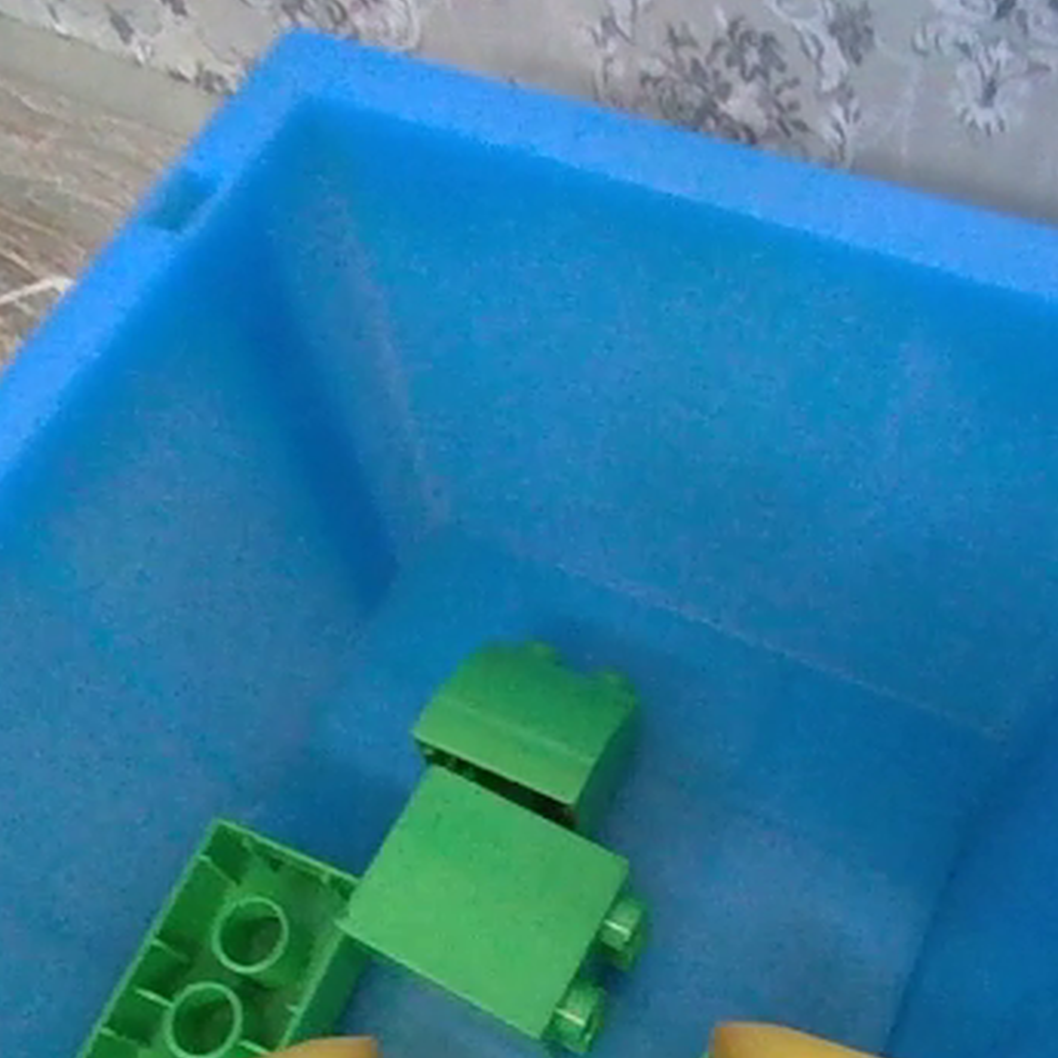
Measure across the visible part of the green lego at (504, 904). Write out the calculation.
Real size ≈ 3.1 cm
Opposite edges: (460, 993), (546, 821)
Size in pixels = √((546 - 460)² + (993 - 821)²) = 192 px
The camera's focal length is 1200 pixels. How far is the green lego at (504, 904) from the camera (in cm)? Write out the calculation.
Depth = focal length · real size / size in pixels = 1200 · 3.1 / 192 = 19.4 cm
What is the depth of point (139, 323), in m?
0.160
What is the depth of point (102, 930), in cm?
20.2
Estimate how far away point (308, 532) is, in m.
0.220
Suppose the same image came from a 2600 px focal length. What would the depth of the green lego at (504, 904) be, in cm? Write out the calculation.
Depth = focal length · real size / size in pixels = 2600 · 3.1 / 192 = 42.0 cm
